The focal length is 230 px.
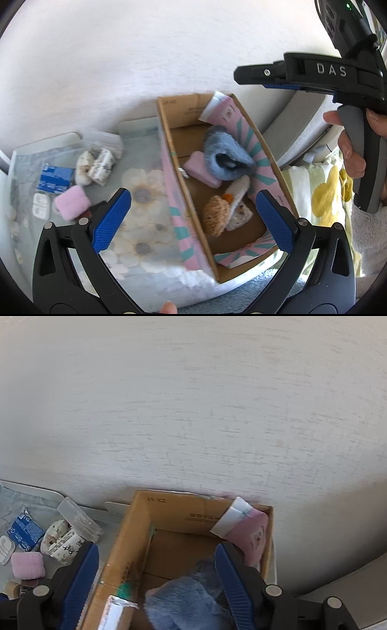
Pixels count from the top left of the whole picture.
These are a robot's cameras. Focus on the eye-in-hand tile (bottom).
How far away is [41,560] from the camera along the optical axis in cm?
31.5

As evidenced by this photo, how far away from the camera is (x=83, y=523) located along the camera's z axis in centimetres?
35.2

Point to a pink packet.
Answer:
(249, 531)

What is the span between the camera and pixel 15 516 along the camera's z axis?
16.20 inches

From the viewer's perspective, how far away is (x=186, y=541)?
0.343 meters

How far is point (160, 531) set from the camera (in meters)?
0.353

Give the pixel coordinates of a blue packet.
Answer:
(22, 529)

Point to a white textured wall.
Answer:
(154,385)

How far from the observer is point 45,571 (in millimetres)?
318

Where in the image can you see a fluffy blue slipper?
(184,615)

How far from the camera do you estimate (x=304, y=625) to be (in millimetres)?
64

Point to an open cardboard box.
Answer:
[134,531]

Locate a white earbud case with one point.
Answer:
(3, 550)

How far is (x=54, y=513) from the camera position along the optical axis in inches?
16.83
